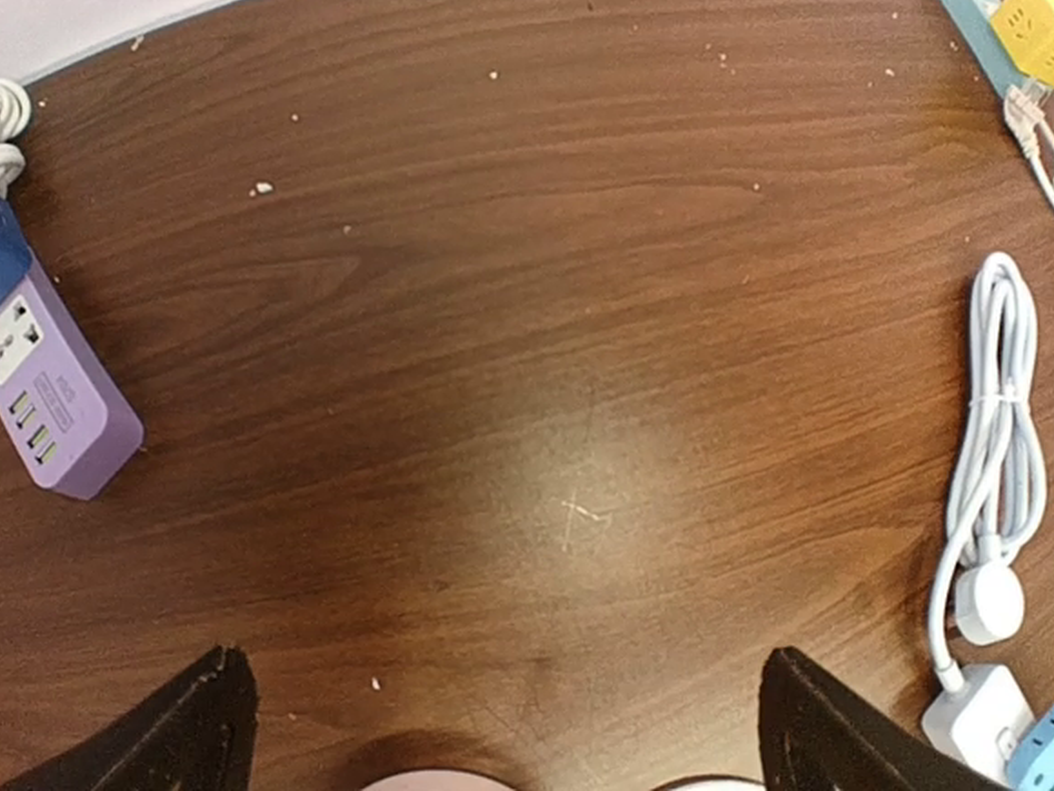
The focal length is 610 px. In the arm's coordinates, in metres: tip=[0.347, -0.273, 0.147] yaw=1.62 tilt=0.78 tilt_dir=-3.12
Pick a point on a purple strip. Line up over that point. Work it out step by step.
Purple strip: pixel (59, 395)
Going straight down, the gripper lands at: (494, 632)
Gap right in the image ≈ -0.189 m
Gap up in the image ≈ 0.080 m
Image right, in the arm's axes = (cos(yaw), sin(yaw)) = (cos(1.62), sin(1.62)) = (-0.049, 0.999)
Image up, in the arm's axes = (-sin(yaw), cos(yaw)) = (-0.999, -0.049)
Move = gap right · image right + gap up · image up = -0.189 · (-0.049, 0.999) + 0.080 · (-0.999, -0.049) = (-0.071, -0.193) m
Target = tip + move = (0.347, -0.273) + (-0.071, -0.193) = (0.276, -0.466) m
Distance to move = √((-0.071)² + (-0.193)²) = 0.206 m
Lined up already (within 0.02 m)? 0.206 ≥ 0.02, so no
